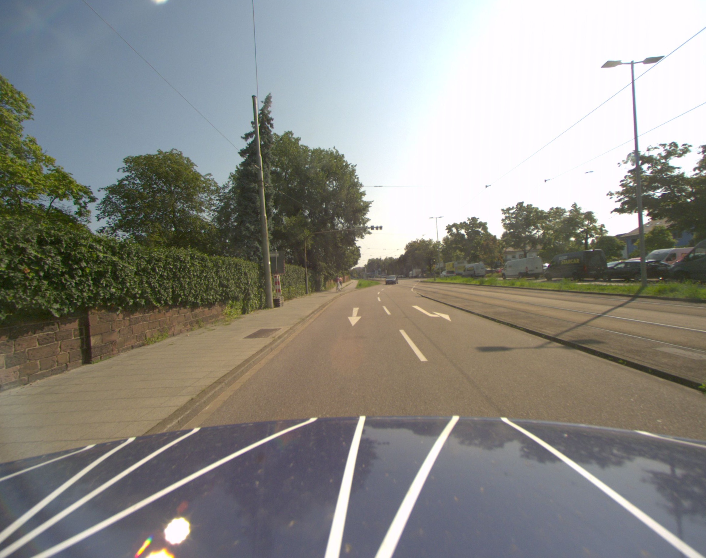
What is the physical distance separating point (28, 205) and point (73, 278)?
72.3 feet

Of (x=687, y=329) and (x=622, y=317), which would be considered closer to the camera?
(x=687, y=329)

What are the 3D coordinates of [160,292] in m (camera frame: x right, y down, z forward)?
(-4.71, 0.33, 6.97)

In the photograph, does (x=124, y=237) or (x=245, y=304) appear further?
(x=124, y=237)

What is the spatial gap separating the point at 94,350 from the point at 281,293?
9575 mm

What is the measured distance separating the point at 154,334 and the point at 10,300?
3176mm

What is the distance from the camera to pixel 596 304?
32.1 ft

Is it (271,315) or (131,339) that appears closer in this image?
(131,339)

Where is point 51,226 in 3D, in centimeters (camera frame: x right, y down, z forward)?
(-1900, -330, 1819)

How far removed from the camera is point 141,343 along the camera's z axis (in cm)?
667

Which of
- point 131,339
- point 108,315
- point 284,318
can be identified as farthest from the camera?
point 284,318

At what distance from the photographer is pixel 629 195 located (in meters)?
17.5

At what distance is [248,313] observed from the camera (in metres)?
12.1

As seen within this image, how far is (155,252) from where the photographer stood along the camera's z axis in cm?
728

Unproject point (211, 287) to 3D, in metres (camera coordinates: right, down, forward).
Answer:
(-4.64, 0.27, 9.31)

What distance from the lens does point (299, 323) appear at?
9.63 metres

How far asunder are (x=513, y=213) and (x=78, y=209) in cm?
4461

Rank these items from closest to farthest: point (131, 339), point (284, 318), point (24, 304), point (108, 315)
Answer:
point (24, 304) < point (108, 315) < point (131, 339) < point (284, 318)

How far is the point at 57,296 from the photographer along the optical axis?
4.70 meters

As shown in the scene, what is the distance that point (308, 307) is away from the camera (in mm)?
14752

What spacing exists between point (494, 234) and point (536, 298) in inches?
1492

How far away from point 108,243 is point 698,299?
16344 mm

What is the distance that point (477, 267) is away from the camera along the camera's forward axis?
45.5m
